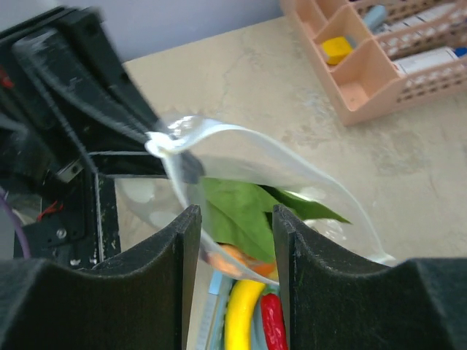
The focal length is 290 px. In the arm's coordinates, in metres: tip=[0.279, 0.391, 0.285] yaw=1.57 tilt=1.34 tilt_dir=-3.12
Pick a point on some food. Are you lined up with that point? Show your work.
Food: pixel (245, 293)
Where the gripper would land if it went straight down: (247, 240)
Error right in the picture ~ -0.017 m
Error up in the picture ~ -0.028 m
Picture right, in the arm's axes = (cos(yaw), sin(yaw)) = (cos(1.57), sin(1.57)) = (0.001, 1.000)
Picture up, in the arm's axes = (-sin(yaw), cos(yaw)) = (-1.000, 0.001)
Move = error right * picture right + error up * picture up = -0.017 * (0.001, 1.000) + (-0.028) * (-1.000, 0.001) = (0.028, -0.017) m
Target = tip + move = (0.279, 0.391) + (0.028, -0.017) = (0.307, 0.374) m
Length of the move = sqrt(0.028**2 + (-0.017)**2) = 0.033 m
Lined up (within 0.02 m)? 0.033 >= 0.02, so no
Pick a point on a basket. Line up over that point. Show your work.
Basket: pixel (365, 87)
Where the gripper would land if it went straight down: (247, 240)
Error right in the picture ~ 0.188 m
Error up in the picture ~ 0.288 m
Picture right, in the arm's axes = (cos(yaw), sin(yaw)) = (cos(1.57), sin(1.57)) = (0.001, 1.000)
Picture up, in the arm's axes = (-sin(yaw), cos(yaw)) = (-1.000, 0.001)
Move = error right * picture right + error up * picture up = 0.188 * (0.001, 1.000) + 0.288 * (-1.000, 0.001) = (-0.288, 0.188) m
Target = tip + move = (0.279, 0.391) + (-0.288, 0.188) = (-0.009, 0.579) m
Length of the move = sqrt((-0.288)**2 + 0.188**2) = 0.344 m
Lined up already (within 0.02 m)? 0.344 >= 0.02, so no
